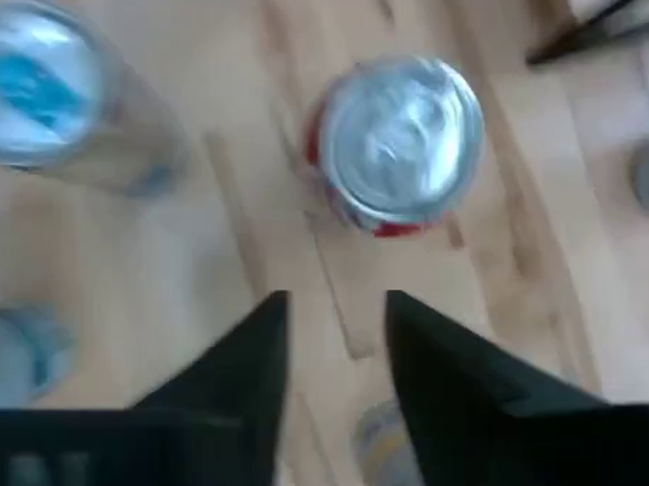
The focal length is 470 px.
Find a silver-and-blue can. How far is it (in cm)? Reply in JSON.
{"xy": [43, 88], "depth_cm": 14.0}
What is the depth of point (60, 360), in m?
0.25
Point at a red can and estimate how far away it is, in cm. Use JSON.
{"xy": [399, 142], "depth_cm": 15.5}
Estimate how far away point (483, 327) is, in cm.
28.2
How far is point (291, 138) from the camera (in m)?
0.28
